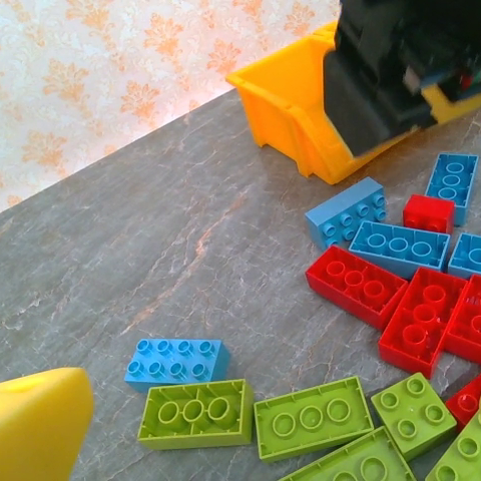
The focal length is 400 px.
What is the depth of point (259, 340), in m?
0.279
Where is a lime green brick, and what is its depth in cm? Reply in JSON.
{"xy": [206, 415], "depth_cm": 23.1}
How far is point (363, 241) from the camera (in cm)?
29.8
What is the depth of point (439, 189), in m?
0.316
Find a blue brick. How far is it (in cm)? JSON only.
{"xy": [161, 361], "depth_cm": 26.5}
